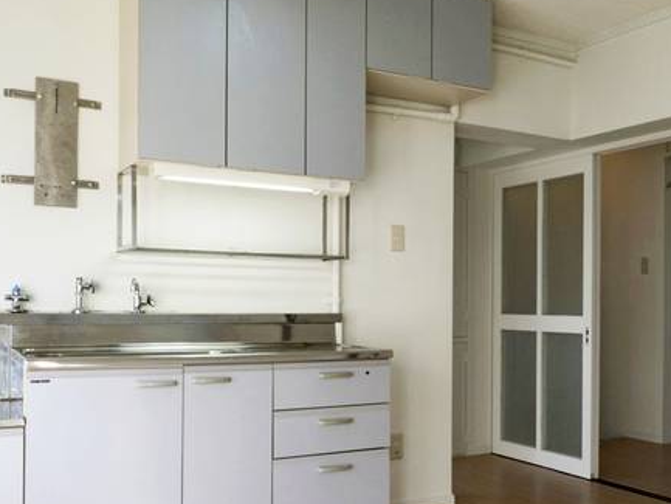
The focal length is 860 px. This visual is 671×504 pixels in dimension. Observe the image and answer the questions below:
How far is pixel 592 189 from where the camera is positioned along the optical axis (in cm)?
512

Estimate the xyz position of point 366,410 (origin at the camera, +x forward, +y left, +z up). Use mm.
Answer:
(3643, -147, -677)

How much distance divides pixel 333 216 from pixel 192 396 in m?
1.31

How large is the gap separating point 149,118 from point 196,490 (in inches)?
55.7

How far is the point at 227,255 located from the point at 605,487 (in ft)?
8.80

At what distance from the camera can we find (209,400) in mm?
3362

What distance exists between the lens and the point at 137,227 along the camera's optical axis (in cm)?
388

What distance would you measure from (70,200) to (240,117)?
790mm

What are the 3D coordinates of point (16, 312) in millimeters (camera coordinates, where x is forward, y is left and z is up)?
(3634, 1210, -249)

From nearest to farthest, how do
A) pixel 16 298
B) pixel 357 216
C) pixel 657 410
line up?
pixel 16 298
pixel 357 216
pixel 657 410

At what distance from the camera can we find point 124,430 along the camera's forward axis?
3.24 m

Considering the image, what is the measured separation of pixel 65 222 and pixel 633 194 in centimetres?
439

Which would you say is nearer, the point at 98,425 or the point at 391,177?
the point at 98,425

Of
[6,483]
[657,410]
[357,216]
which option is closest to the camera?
[6,483]

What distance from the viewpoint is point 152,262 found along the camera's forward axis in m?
3.91

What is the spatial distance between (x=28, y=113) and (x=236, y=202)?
2.94 ft

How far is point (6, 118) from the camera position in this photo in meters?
3.73

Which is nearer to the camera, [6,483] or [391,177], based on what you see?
[6,483]

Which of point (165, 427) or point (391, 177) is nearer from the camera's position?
point (165, 427)

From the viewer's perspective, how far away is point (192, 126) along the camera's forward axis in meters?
3.53

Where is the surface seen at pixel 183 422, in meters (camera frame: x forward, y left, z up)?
(3.32, 0.54, -0.64)

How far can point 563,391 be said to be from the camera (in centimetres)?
536

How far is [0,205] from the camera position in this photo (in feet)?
12.1
